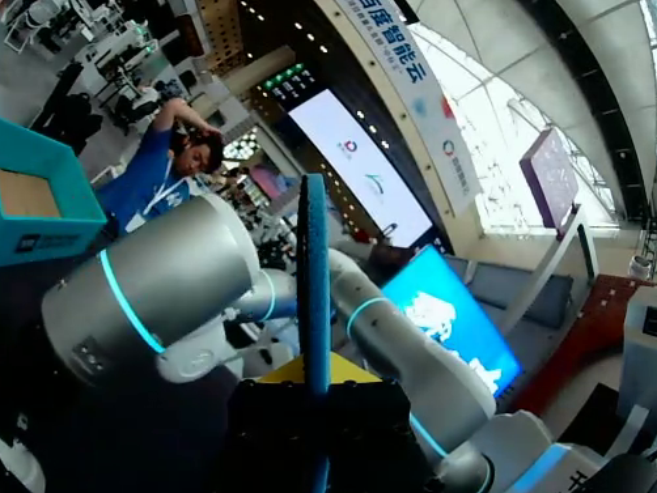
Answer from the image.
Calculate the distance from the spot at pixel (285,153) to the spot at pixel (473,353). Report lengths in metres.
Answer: 7.37 m
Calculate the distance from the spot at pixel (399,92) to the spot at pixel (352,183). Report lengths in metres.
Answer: 2.89 m
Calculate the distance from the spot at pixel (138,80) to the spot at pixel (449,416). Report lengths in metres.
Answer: 6.07 m
